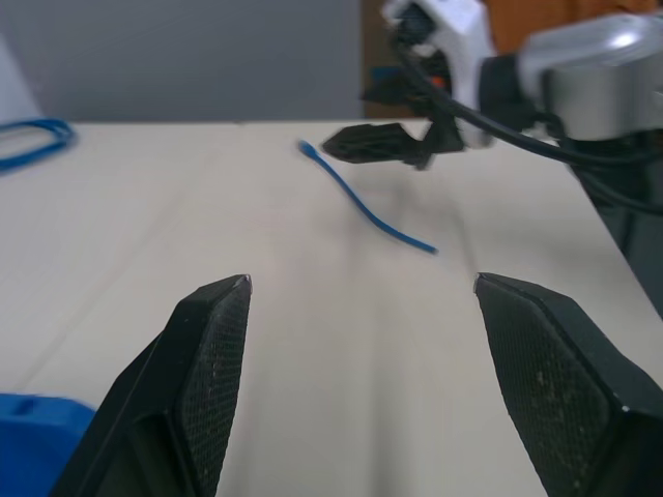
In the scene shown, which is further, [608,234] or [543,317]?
[608,234]

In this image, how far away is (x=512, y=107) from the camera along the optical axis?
243 millimetres

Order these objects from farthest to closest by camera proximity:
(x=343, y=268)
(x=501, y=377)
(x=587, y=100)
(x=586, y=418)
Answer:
(x=343, y=268)
(x=587, y=100)
(x=501, y=377)
(x=586, y=418)

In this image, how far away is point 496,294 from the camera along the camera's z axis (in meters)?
0.092

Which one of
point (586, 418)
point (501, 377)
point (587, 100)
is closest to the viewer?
point (586, 418)

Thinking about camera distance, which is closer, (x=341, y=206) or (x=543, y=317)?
(x=543, y=317)

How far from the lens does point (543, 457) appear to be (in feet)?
0.233

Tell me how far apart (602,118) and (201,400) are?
0.257 meters

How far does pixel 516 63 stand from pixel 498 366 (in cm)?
21.2

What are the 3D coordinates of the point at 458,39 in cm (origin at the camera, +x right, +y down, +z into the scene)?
(7.4, -12.3, 23.6)

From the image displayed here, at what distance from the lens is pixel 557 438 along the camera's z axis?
0.067 m

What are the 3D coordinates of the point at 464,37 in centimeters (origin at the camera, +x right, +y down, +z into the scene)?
(7.7, -12.4, 23.5)

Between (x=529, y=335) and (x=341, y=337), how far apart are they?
20.2 centimetres

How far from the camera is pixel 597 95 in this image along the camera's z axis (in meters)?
0.222

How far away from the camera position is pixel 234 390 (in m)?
0.083

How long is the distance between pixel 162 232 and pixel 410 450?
293 mm

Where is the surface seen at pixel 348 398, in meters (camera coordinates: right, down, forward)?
(0.010, 0.085, 0.235)

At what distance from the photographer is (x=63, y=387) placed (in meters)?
0.256

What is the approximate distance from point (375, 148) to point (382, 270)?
100 mm

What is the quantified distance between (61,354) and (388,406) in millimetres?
224

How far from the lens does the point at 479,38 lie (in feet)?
0.793

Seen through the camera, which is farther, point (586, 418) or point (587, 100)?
point (587, 100)

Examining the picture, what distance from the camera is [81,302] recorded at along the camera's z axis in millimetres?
317
